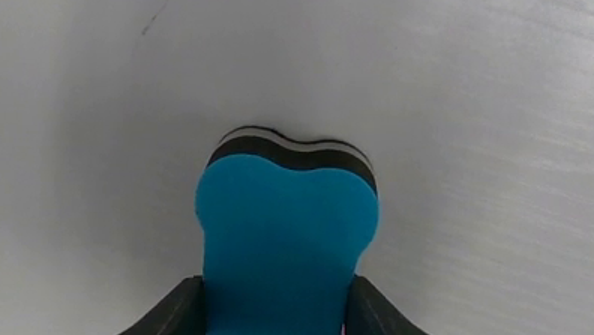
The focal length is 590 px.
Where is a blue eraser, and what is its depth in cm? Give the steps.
Pixel: (285, 206)
Endpoints: (204, 255), (352, 281)
Size in the image = √((352 - 204)² + (281 - 255)²) = 150 px
Physical size ≈ 3.6 cm
Depth = focal length × physical size / size in the image = 590 × 3.6 / 150 = 14.2 cm
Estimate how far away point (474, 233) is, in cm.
14.5
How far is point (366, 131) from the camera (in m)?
0.14
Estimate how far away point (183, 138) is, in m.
0.14
